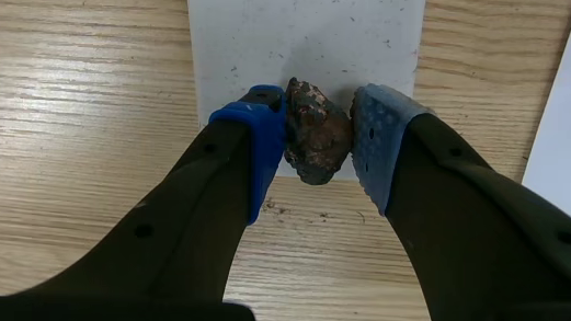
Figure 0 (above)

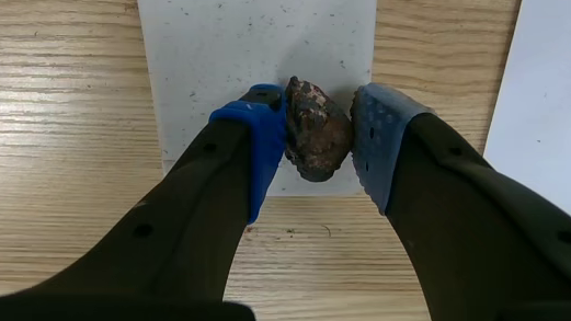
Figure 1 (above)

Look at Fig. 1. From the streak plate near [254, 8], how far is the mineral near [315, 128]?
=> Straight line: 4.4 cm.
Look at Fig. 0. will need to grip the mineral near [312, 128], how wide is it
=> Close to 2.0 cm.
